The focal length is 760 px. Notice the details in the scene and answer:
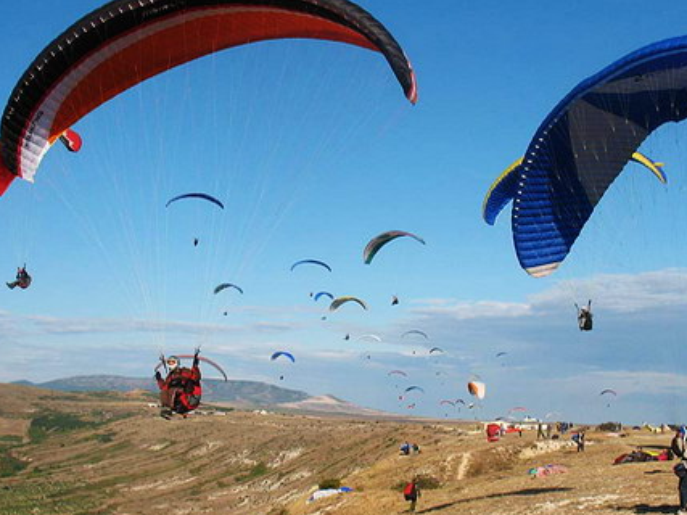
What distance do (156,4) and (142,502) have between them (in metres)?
56.7

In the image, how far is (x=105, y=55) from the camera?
1704 cm

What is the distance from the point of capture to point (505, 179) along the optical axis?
2288cm

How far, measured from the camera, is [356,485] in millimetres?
37092

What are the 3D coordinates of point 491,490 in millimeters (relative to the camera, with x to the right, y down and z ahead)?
(4850, 7620, 24512)

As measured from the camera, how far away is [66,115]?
18102mm

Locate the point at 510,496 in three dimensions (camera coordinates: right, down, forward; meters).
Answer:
(4.87, 6.96, 21.74)

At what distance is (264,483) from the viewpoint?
212 feet

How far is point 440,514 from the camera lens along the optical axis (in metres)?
21.4

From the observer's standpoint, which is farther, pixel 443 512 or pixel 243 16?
pixel 443 512

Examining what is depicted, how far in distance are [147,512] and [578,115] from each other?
52.8 metres

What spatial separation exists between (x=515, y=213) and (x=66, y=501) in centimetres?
6118

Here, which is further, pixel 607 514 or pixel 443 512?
pixel 443 512

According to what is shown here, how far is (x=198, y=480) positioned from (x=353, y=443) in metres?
16.5

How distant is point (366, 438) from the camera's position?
67617mm

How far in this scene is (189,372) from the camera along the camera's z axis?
18.9 metres

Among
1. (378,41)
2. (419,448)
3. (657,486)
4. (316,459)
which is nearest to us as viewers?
(378,41)

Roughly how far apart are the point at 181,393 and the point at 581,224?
36.2 feet

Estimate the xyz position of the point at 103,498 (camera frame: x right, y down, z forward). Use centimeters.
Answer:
(-2128, 2145, 6874)

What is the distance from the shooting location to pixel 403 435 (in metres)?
63.3

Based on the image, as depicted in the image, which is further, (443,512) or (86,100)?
(443,512)

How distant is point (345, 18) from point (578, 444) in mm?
25510

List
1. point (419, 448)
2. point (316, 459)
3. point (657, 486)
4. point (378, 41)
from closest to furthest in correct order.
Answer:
point (378, 41)
point (657, 486)
point (419, 448)
point (316, 459)
